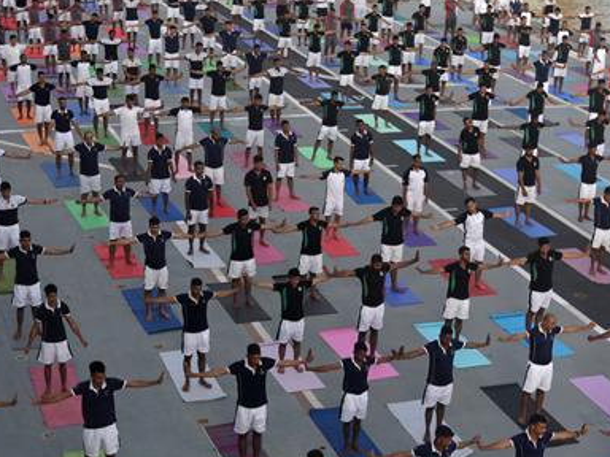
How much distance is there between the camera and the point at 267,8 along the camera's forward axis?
49.8m

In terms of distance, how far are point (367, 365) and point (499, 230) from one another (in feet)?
34.7

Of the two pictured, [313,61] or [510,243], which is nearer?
[510,243]

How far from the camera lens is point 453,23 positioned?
145ft

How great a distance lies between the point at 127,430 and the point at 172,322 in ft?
12.2

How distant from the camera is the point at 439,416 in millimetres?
16664

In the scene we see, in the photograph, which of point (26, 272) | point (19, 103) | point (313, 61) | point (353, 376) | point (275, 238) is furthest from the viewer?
point (313, 61)

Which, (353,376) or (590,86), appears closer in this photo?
(353,376)

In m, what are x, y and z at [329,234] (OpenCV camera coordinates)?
(0.55, 0.13, 24.57)

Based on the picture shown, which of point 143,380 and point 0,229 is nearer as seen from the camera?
point 143,380

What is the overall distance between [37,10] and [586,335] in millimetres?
26632

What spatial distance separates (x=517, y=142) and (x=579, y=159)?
2.06m

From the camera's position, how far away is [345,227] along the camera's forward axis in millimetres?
24221

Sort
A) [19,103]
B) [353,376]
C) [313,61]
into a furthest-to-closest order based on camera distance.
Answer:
[313,61] > [19,103] > [353,376]

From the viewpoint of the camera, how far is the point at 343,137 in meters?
32.0

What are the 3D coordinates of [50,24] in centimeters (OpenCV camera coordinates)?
(-811, -646, 3653)

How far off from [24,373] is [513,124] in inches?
773

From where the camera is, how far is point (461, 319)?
18.9 metres

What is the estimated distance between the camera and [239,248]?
65.4ft

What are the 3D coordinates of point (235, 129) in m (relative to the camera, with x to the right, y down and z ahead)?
(-1.98, -2.84, 32.53)

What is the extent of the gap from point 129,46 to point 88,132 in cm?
847

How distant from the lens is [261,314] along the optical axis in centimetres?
2071

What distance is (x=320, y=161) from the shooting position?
97.7 ft
